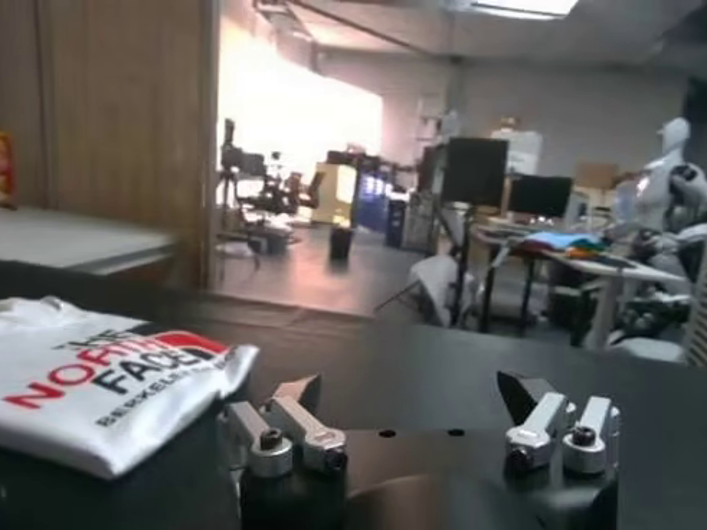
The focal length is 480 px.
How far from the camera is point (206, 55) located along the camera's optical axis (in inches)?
57.91

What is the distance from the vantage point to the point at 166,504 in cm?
28.9

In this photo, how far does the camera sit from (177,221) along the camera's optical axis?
1580 mm

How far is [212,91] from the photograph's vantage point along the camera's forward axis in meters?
1.485

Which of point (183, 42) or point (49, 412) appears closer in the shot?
point (49, 412)

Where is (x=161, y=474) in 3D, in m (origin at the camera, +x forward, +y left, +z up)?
(0.314, 0.124, -0.136)

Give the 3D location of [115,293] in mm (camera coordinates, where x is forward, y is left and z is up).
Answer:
(636, 307, -37)

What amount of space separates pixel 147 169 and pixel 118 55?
0.347 meters

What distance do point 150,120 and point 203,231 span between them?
45.2cm

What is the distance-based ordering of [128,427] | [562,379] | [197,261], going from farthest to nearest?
[197,261], [562,379], [128,427]

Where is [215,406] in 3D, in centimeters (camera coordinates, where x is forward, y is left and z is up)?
(39.6, 11.3, -11.6)

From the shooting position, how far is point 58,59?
1550mm

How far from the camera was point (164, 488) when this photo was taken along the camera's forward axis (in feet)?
0.989

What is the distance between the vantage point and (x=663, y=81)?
16.888 ft

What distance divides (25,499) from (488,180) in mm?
2238

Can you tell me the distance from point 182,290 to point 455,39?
203.50 inches

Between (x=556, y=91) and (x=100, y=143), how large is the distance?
16.825 ft

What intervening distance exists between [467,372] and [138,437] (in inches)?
12.52

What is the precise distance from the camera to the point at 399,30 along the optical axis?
5.012 m

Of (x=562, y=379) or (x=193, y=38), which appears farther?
(x=193, y=38)

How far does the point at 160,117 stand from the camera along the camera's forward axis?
152.8cm

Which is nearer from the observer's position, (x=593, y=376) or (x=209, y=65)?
(x=593, y=376)

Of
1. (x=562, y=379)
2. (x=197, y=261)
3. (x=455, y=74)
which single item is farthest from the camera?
(x=455, y=74)
